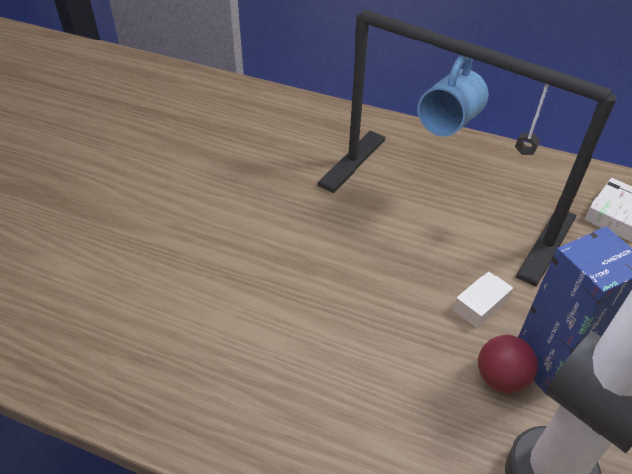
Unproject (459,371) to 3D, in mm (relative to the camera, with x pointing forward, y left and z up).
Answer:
(754, -173, -162)

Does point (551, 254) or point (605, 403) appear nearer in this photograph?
point (605, 403)

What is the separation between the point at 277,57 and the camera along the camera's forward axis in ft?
9.534

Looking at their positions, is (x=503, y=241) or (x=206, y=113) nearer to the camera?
(x=503, y=241)

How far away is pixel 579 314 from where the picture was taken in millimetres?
635

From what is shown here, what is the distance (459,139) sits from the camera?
1.068m

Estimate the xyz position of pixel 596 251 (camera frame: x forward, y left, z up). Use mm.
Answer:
(629, -282, -14)

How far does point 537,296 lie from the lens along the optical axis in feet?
2.252

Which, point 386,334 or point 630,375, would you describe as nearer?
point 630,375

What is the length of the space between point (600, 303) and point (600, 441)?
0.134m

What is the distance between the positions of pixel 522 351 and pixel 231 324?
353mm

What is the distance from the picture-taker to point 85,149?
103.5 centimetres

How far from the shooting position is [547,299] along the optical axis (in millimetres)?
673

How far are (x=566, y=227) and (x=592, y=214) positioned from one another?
50 mm

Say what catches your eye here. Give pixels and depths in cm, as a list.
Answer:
- block (482,299): 79.7 cm
- ball (508,363): 69.3 cm

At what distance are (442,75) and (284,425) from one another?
2396 mm

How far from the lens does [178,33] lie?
6.362ft

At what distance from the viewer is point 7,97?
3.725 ft
